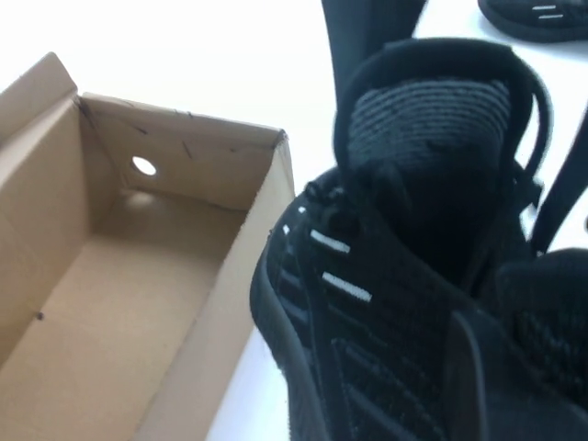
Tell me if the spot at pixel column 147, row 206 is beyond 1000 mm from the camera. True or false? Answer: false
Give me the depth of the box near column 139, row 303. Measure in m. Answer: 0.516 m or so.
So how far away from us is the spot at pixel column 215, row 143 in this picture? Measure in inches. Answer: Roughly 19.3 in from the viewpoint.
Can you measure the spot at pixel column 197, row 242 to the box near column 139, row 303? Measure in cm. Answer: roughly 8.2 cm
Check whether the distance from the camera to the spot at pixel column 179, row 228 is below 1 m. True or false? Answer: true
